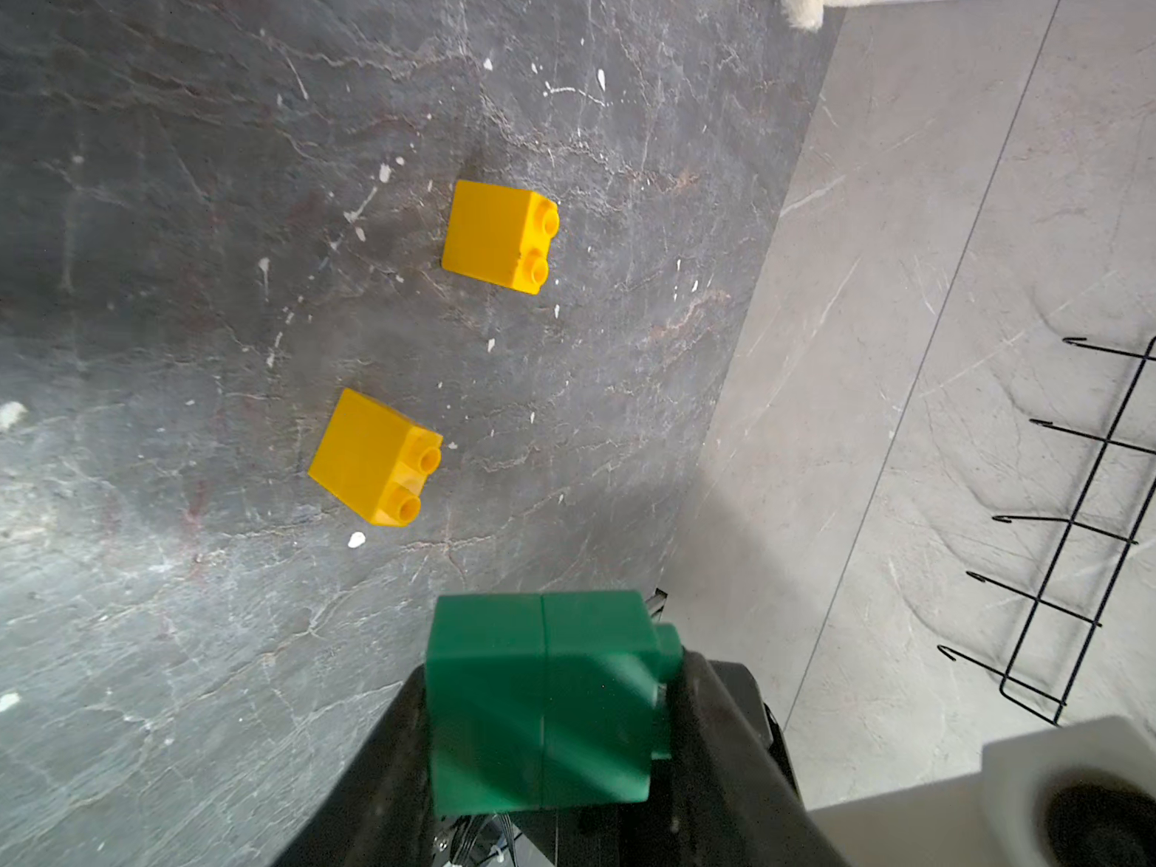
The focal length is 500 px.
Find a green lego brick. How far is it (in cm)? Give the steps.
Pixel: (485, 663)
Endpoints: (426, 705), (544, 704)
Span in the image = sqrt((544 - 426)^2 + (705 - 704)^2) = 118 px
True span: about 1.8 cm
Depth = focal length * true span / span in the image = 500 * 1.8 / 118 = 7.6 cm
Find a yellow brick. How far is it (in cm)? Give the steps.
Pixel: (377, 457)
Endpoints: (355, 510), (397, 412)
Span in the image = sqrt((397 - 355)^2 + (510 - 412)^2) = 107 px
True span: about 3.2 cm
Depth = focal length * true span / span in the image = 500 * 3.2 / 107 = 15.0 cm
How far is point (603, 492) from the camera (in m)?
0.387
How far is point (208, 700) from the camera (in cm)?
16.9
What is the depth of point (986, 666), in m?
0.488
